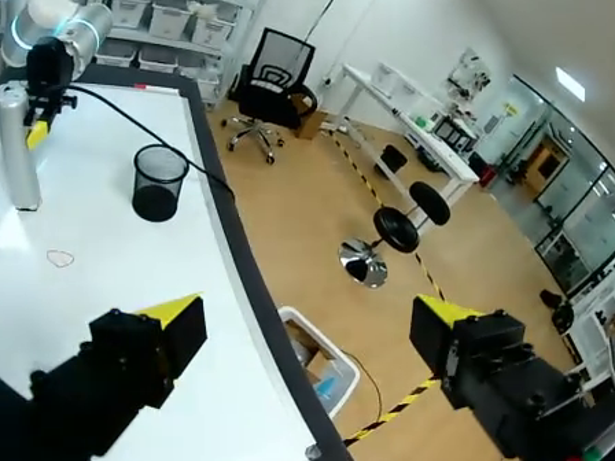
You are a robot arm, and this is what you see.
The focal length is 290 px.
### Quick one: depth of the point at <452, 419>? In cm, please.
Estimated at 128.6 centimeters.

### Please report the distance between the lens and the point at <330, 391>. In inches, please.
37.8 inches.

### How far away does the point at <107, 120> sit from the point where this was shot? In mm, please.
The point at <107, 120> sits about 503 millimeters away.

